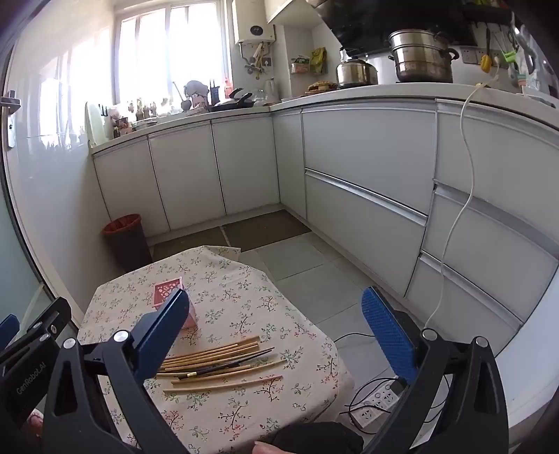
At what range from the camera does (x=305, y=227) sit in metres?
1.36

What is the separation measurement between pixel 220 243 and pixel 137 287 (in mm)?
720

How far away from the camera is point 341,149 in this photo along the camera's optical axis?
780 millimetres

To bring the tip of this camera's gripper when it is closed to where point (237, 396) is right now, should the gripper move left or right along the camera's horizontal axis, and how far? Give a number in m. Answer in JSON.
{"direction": "left", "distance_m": 0.070}

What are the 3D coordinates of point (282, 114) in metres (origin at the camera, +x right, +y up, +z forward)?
(0.035, 0.683, 1.129)

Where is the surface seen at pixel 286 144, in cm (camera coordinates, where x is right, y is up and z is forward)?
(6.1, 51.7, 120.8)

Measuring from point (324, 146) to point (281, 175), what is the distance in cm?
55.8

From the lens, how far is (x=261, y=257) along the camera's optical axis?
3.672 ft

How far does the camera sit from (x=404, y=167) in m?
0.53

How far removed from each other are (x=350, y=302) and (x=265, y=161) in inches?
40.32

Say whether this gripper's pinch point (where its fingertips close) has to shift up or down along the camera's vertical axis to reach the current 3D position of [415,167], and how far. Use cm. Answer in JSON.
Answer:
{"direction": "up", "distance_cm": 21.4}

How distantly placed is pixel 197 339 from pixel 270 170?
1.21 meters

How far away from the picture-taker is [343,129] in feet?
2.39

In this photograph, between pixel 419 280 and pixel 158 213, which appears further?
pixel 158 213

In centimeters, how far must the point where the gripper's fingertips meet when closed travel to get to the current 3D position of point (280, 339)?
33.5

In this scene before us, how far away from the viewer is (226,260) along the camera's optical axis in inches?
26.30

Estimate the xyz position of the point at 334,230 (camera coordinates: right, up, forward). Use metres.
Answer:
(0.278, 0.002, 1.006)

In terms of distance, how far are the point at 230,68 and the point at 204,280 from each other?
178.4 cm

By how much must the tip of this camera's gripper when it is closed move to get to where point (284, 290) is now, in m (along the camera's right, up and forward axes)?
(0.035, -0.217, 0.764)

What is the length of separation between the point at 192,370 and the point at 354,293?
0.69m

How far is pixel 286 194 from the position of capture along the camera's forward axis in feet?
4.66

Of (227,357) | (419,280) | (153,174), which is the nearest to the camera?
(227,357)

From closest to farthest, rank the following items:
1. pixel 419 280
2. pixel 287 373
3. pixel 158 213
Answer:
pixel 287 373 < pixel 419 280 < pixel 158 213

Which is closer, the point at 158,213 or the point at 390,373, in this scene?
the point at 390,373

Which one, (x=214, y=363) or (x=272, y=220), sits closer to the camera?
(x=214, y=363)

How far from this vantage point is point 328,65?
1274 mm

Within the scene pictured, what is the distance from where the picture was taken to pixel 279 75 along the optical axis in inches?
58.63
